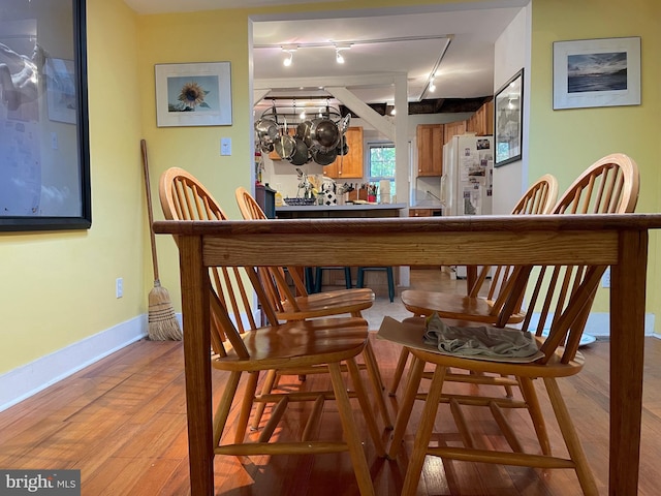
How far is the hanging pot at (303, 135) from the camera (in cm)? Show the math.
Edge pixels: (308, 120), (308, 147)
True size ≈ 34.8 cm
Size in pixels = 147 - 120 = 27 px
Focal length ≈ 410 px
Depth = focal length · true size / size in pixels = 410 · 34.8 / 27 = 528.4 cm
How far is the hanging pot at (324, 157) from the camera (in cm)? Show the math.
Edge pixels: (311, 156), (337, 156)
True size ≈ 33.1 cm
Size in pixels = 337 - 311 = 26 px
Depth = focal length · true size / size in pixels = 410 · 33.1 / 26 = 522.0 cm
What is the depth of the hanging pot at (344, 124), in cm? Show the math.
Edge pixels: (349, 113), (340, 134)
True size ≈ 27.4 cm
Size in pixels = √((349 - 340)² + (134 - 113)²) = 23 px
Depth = focal length · true size / size in pixels = 410 · 27.4 / 23 = 488.4 cm
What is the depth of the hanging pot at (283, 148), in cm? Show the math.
Edge pixels: (285, 134), (285, 160)
True size ≈ 31.9 cm
Size in pixels = 160 - 134 = 26 px
Depth = focal length · true size / size in pixels = 410 · 31.9 / 26 = 503.0 cm
